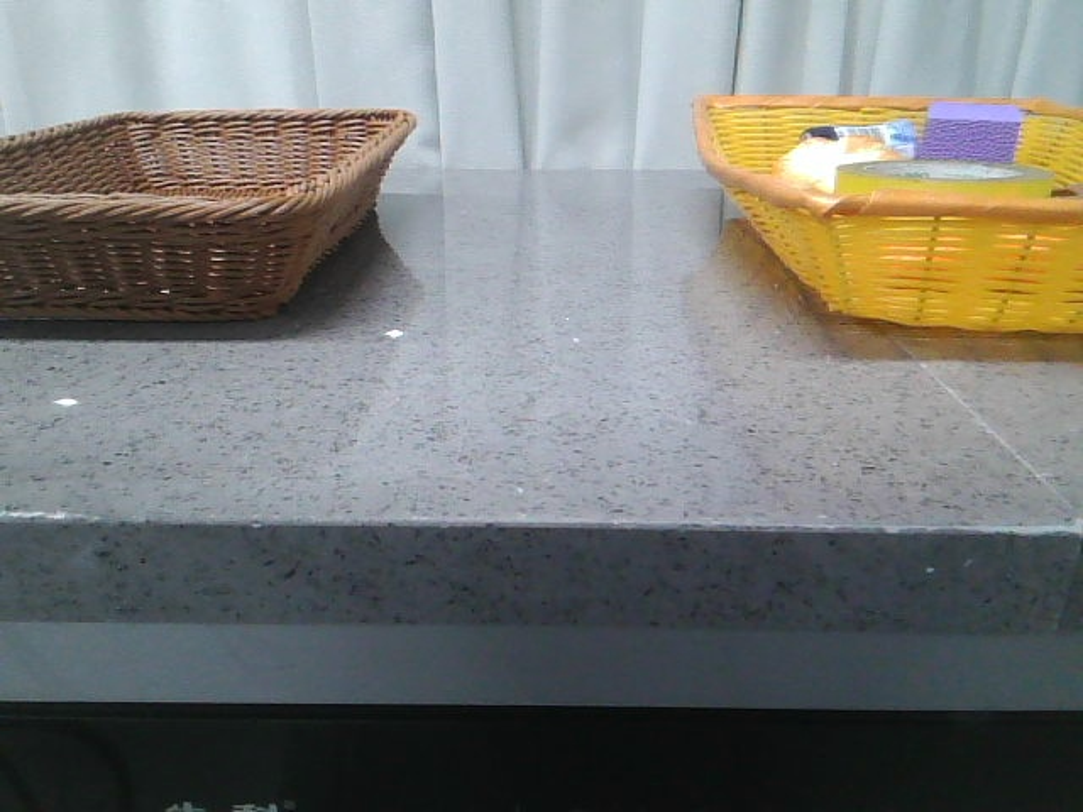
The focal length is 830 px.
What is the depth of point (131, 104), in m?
0.820
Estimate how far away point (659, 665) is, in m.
0.295
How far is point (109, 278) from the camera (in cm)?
38.8
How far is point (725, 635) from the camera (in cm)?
29.1
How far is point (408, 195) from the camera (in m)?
0.846
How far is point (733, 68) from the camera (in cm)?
79.7
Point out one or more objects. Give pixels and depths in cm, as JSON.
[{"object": "yellow wicker basket", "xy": [995, 261], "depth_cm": 34.4}, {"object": "white curtain", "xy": [484, 85], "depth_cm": 80.0}]
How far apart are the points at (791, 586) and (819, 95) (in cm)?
70.0
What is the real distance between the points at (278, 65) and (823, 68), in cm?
53.3
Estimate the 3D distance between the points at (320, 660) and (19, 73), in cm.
78.7
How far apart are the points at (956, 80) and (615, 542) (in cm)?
77.4
